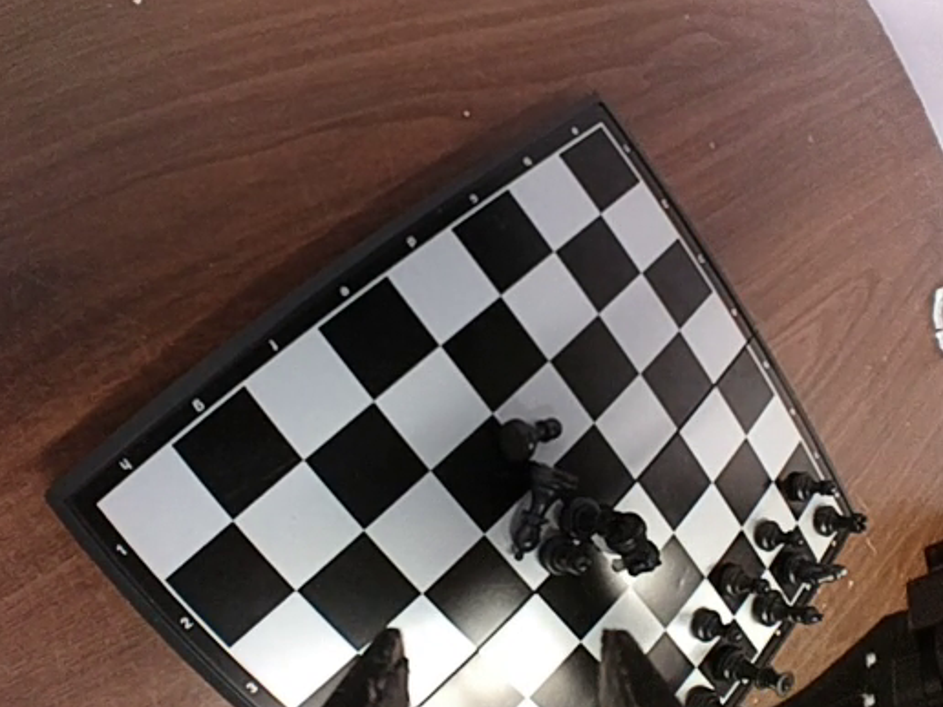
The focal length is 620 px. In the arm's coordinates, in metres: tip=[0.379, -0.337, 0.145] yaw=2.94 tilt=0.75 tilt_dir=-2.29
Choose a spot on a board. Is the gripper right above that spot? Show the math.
Board: at (313, 495)
Where the gripper would land: (362, 558)
Gap right in the image ≈ -0.018 m
Gap up in the image ≈ 0.021 m
Image right, in the arm's axes = (cos(yaw), sin(yaw)) = (cos(2.94), sin(2.94)) = (-0.980, 0.200)
Image up, in the arm's axes = (-sin(yaw), cos(yaw)) = (-0.200, -0.980)
Move = gap right × image right + gap up × image up = -0.018 × (-0.980, 0.200) + 0.021 × (-0.200, -0.980) = (0.013, -0.024) m
New position = tip + move = (0.379, -0.337) + (0.013, -0.024) = (0.392, -0.361) m
Length of the move = √(0.013² + (-0.024)²) = 0.027 m
Lined up (within 0.02 m)? 0.027 ≥ 0.02, so no
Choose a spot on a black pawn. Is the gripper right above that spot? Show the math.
Black pawn: at (830, 521)
Where the gripper would land: (362, 558)
Gap right in the image ≈ 0.248 m
Gap up in the image ≈ -0.003 m
Image right, in the arm's axes = (cos(yaw), sin(yaw)) = (cos(2.94), sin(2.94)) = (-0.980, 0.200)
Image up, in the arm's axes = (-sin(yaw), cos(yaw)) = (-0.200, -0.980)
Move = gap right × image right + gap up × image up = 0.248 × (-0.980, 0.200) + (-0.003) × (-0.200, -0.980) = (-0.242, 0.053) m
New position = tip + move = (0.379, -0.337) + (-0.242, 0.053) = (0.137, -0.284) m
Length of the move = √((-0.242)² + 0.053²) = 0.248 m
Lined up (within 0.02 m)? 0.248 ≥ 0.02, so no
